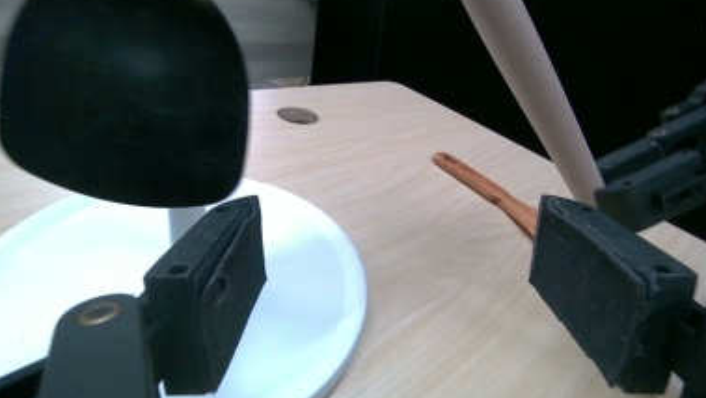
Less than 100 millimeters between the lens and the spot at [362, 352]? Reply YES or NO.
NO

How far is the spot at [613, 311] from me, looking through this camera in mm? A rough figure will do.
Close to 71 millimeters.

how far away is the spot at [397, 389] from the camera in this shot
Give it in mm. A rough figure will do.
Looks like 210 millimeters.

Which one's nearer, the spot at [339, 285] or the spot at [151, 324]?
Looks like the spot at [151, 324].

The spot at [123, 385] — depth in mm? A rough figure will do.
The camera is 50 millimeters from the spot at [123, 385].

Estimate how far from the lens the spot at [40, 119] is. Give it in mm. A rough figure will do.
The depth is 133 millimeters.

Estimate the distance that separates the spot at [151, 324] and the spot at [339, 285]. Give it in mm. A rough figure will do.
Approximately 186 millimeters.

